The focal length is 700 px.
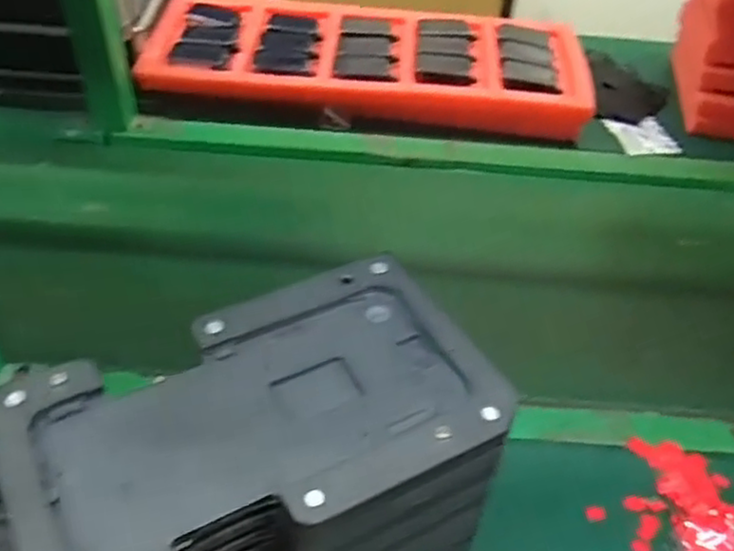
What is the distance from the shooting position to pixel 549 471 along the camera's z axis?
21.44 inches

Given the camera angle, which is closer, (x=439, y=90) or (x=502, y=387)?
(x=502, y=387)

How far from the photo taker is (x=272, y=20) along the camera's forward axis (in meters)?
0.96

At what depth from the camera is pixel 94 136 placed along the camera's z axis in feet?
2.83

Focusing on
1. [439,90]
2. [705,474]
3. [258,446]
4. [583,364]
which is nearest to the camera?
[258,446]

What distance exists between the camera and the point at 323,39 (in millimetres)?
938

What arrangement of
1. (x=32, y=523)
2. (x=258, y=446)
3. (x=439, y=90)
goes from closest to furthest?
(x=32, y=523)
(x=258, y=446)
(x=439, y=90)

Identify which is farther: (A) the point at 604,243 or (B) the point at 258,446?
(A) the point at 604,243

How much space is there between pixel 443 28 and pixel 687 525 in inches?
28.08

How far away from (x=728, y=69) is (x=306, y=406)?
79.2cm

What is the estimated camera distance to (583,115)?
857 mm

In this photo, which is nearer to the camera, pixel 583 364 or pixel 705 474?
pixel 705 474

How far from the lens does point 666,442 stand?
56.7 centimetres

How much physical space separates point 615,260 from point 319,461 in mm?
644

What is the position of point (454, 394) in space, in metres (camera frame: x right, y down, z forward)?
(0.035, 0.049, 0.280)

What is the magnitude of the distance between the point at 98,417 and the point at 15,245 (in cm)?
42.1

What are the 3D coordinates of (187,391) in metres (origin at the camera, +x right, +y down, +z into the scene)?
(-0.072, 0.047, 0.279)

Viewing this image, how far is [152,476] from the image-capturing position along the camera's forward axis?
0.25 metres

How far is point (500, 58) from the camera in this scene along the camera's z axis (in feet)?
3.02

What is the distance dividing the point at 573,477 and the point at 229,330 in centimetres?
35.5

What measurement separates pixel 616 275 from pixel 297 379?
2.032ft

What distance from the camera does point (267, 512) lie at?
25.4 centimetres

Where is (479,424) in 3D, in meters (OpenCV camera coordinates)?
(0.044, 0.059, 0.271)
